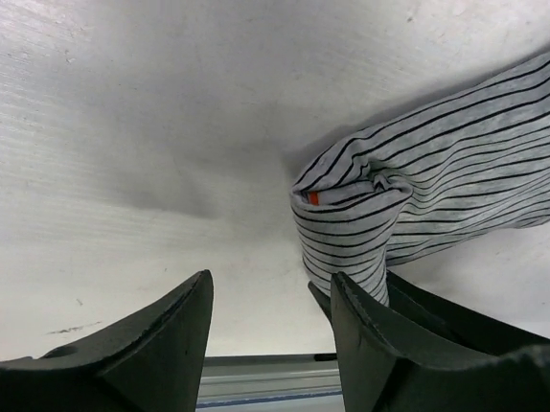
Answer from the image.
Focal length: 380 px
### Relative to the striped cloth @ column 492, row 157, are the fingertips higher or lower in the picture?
Lower

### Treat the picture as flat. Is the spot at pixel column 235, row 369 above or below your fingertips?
Below

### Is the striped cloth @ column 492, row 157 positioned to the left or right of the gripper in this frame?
Right

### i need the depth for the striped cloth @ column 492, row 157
0.167 m

